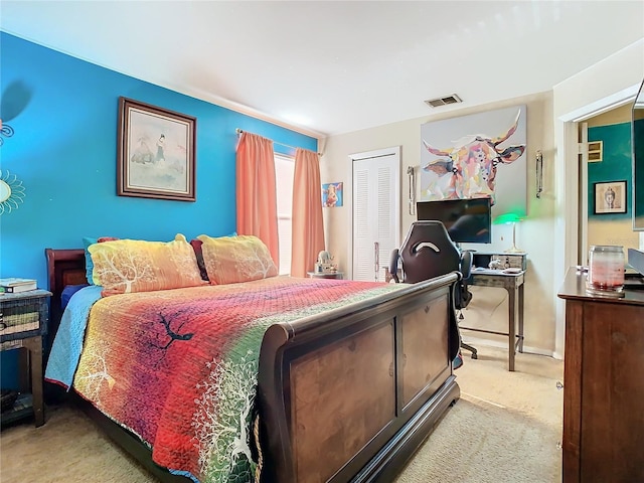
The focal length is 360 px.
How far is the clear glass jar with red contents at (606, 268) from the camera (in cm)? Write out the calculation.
Opposite edges: (606, 245), (606, 292)
Physical size ≈ 18.1 cm
Apparent size = 292 - 245 = 47 px
Depth = focal length · physical size / apparent size = 360 · 18.1 / 47 = 138.6 cm
